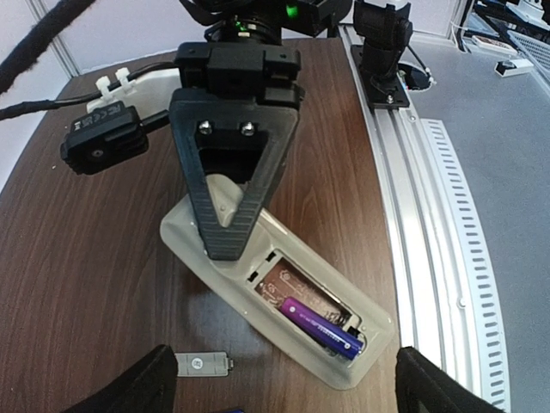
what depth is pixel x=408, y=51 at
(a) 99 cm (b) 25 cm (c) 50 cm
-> c
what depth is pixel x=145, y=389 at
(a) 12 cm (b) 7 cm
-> b
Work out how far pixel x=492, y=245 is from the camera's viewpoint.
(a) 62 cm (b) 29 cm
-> b
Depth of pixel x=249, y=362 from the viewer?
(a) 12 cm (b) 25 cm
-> b
